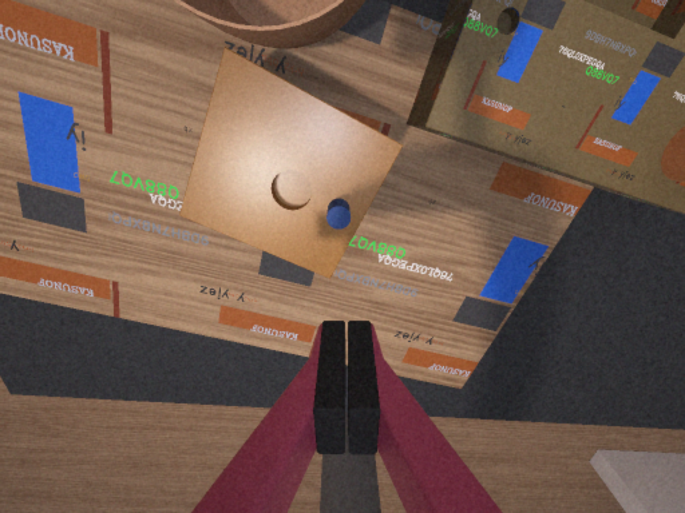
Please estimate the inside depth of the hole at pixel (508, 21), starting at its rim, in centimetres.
0.7
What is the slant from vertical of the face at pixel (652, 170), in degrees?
90
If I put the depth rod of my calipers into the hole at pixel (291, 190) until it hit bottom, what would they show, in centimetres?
0.7
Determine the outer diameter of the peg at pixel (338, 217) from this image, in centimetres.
1.2
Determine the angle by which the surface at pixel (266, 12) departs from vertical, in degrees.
90
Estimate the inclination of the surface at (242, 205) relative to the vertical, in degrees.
90
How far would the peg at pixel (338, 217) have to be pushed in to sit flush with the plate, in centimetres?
1.6
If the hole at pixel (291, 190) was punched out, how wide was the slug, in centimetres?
2.2
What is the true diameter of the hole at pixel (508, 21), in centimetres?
1.1
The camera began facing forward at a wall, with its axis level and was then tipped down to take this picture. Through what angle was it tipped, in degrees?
64
